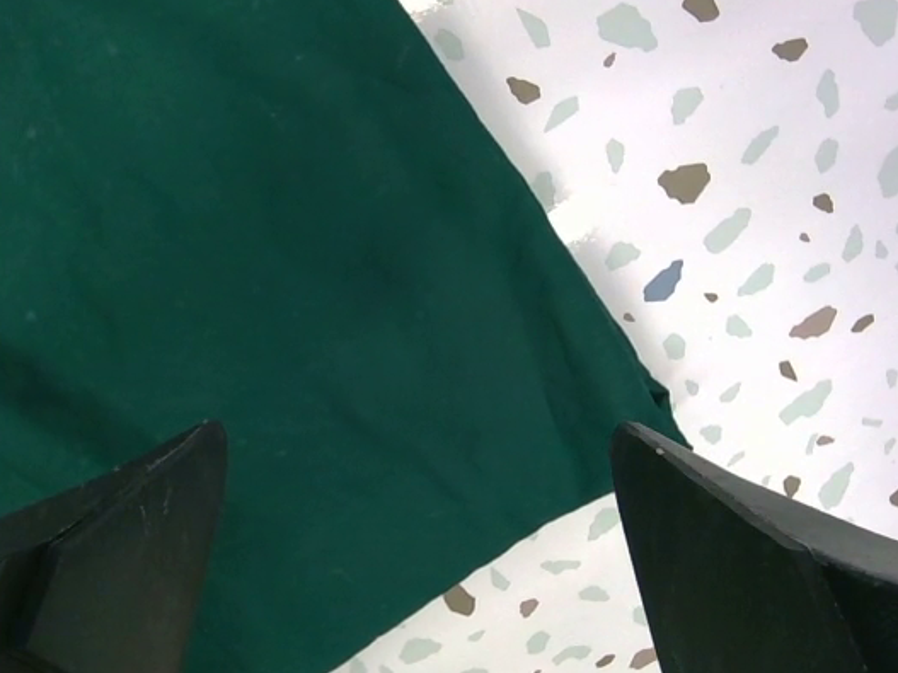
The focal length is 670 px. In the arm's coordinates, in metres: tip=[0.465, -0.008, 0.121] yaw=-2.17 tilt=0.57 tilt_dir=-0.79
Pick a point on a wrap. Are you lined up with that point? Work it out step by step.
Wrap: at (172, 230)
Spot straight below the gripper: (387, 319)
Offset right in the image ≈ -0.073 m
Offset up in the image ≈ 0.035 m
Image right, in the arm's axes = (cos(yaw), sin(yaw)) = (cos(-2.17), sin(-2.17)) = (-0.564, -0.826)
Image up, in the arm's axes = (-sin(yaw), cos(yaw)) = (0.826, -0.564)
Move = offset right * image right + offset up * image up = -0.073 * (-0.564, -0.826) + 0.035 * (0.826, -0.564) = (0.070, 0.041) m
New position = tip + move = (0.465, -0.008) + (0.070, 0.041) = (0.535, 0.033) m
Distance to move = sqrt(0.070^2 + 0.041^2) = 0.081 m
Lined up (within 0.02 m)? 0.081 >= 0.02, so no
